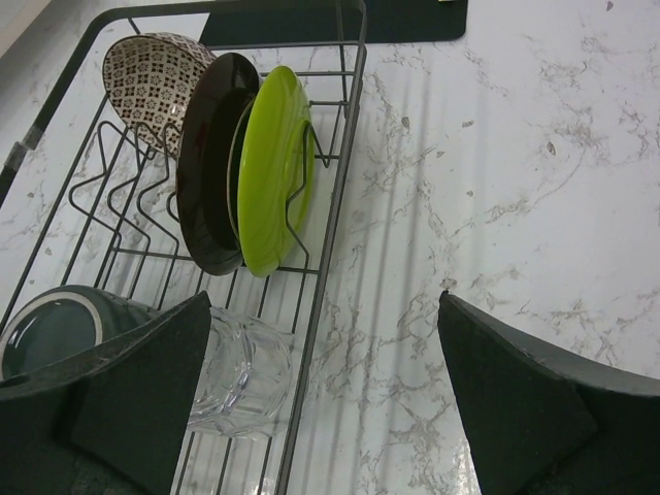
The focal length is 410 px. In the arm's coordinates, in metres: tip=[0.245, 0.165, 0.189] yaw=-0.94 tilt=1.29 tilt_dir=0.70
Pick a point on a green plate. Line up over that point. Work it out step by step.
Green plate: at (271, 170)
Where the gripper would land: (377, 368)
Offset right in the image ≈ -0.043 m
Offset up in the image ≈ 0.098 m
Image right, in the arm's axes = (cos(yaw), sin(yaw)) = (cos(-0.94), sin(-0.94)) = (0.590, -0.808)
Image up, in the arm's axes = (-sin(yaw), cos(yaw)) = (0.808, 0.590)
Move = offset right × image right + offset up × image up = -0.043 × (0.590, -0.808) + 0.098 × (0.808, 0.590) = (0.054, 0.093) m
Goal = tip + move = (0.245, 0.165) + (0.054, 0.093) = (0.299, 0.258) m
Distance to move = √(0.054² + 0.093²) = 0.108 m
Lined up before moving (within 0.02 m)? 0.108 ≥ 0.02, so no
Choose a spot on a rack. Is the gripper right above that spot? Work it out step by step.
Rack: at (113, 203)
Where the gripper would land: (377, 368)
Offset right in the image ≈ -0.265 m
Offset up in the image ≈ 0.173 m
Image right, in the arm's axes = (cos(yaw), sin(yaw)) = (cos(-0.94), sin(-0.94)) = (0.590, -0.808)
Image up, in the arm's axes = (-sin(yaw), cos(yaw)) = (0.808, 0.590)
Move = offset right × image right + offset up × image up = -0.265 × (0.590, -0.808) + 0.173 × (0.808, 0.590) = (-0.017, 0.316) m
Goal = tip + move = (0.245, 0.165) + (-0.017, 0.316) = (0.228, 0.481) m
Distance to move = √((-0.017)² + 0.316²) = 0.316 m
Lined up (within 0.02 m)? 0.316 ≥ 0.02, so no
